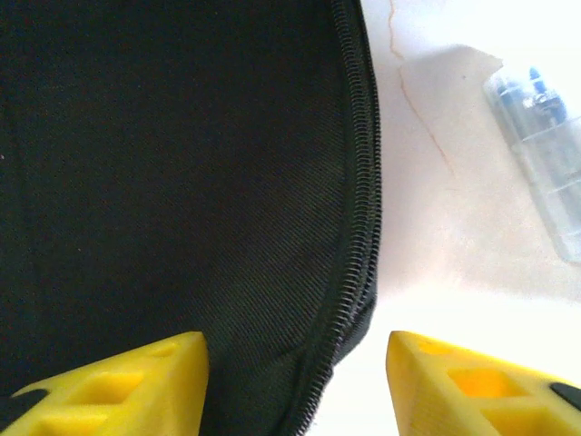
<question>Check whether the distance from the camera to the spot at pixel [49, 251] exceeds 6 centimetres. Return a boolean.</question>
<answer>True</answer>
<question>The spot at pixel [49, 251] from the spot at pixel [293, 93], distance, in cm? Round it.</question>
<answer>11 centimetres</answer>
<question>Please give distance of the spot at pixel [254, 120] from the spot at pixel [379, 378]. [cm] Round it.</question>
<answer>16 centimetres</answer>
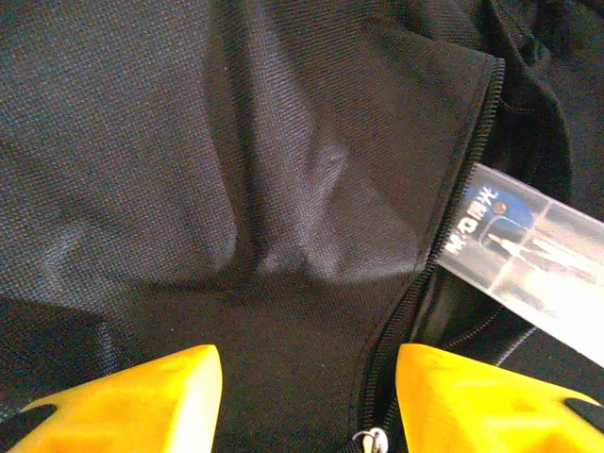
<question>Check whether the distance from the camera to the spot at pixel [89, 212] exceeds 23 centimetres. Return a boolean.</question>
<answer>False</answer>
<question>The spot at pixel [110, 263] from the spot at pixel [260, 234], distance, in cm? Round it.</question>
<answer>5 centimetres</answer>
<question>Please give distance of the spot at pixel [89, 212] from the spot at pixel [434, 410]. [cm] Round it.</question>
<answer>10 centimetres</answer>
